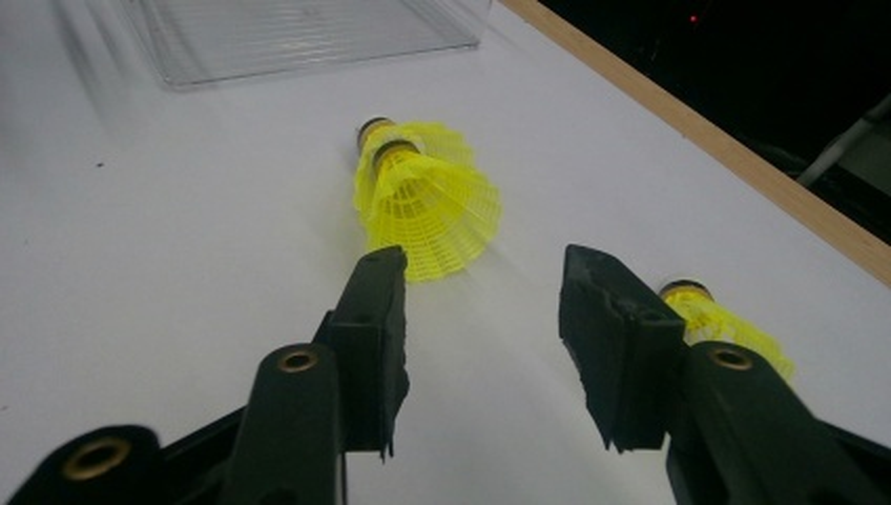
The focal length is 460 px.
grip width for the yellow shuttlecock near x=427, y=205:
3 inches
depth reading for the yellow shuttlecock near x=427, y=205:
10 inches
